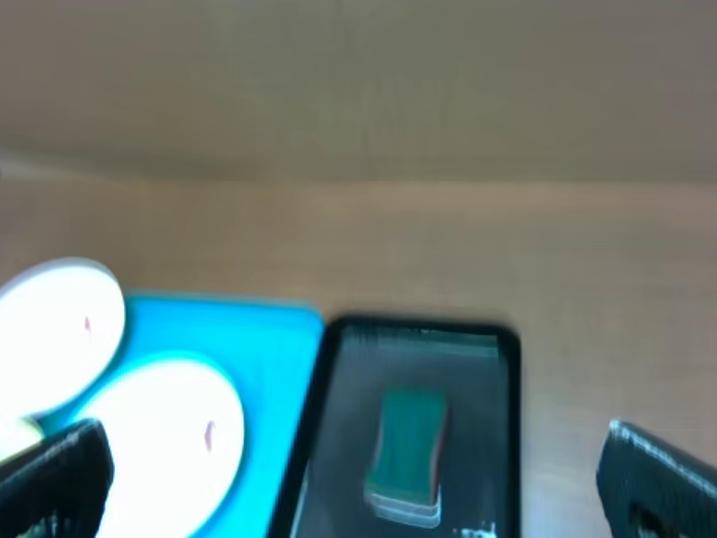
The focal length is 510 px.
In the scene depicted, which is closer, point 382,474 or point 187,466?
point 382,474

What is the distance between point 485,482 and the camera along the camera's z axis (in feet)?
1.384

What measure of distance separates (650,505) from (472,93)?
0.563 m

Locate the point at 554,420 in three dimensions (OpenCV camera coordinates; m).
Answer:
(0.171, 0.132, 0.448)

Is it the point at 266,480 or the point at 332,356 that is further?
the point at 332,356

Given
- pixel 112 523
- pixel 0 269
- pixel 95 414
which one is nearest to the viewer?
pixel 112 523

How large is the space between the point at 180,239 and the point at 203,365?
0.237m

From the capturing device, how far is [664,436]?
0.423 metres

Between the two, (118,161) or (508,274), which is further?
(118,161)

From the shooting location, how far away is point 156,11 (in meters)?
0.587

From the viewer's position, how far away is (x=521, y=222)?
607 millimetres

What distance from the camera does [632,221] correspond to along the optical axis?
0.580 meters

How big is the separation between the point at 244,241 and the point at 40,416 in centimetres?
29.9

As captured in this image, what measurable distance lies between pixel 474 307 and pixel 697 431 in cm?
21.8

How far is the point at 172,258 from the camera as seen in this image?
0.669 m

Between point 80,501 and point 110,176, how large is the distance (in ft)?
2.764

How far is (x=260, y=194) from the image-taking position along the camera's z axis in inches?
28.65

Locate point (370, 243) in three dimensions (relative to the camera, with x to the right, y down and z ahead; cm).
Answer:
(1.4, -3.2, 62.7)

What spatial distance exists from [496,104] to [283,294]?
330 mm

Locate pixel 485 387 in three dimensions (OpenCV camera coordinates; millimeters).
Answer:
(117, 110, 476)

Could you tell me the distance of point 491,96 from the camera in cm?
58.0

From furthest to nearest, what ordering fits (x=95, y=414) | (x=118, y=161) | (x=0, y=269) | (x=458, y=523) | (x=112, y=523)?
(x=118, y=161), (x=0, y=269), (x=95, y=414), (x=112, y=523), (x=458, y=523)

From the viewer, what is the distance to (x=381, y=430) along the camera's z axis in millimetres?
464
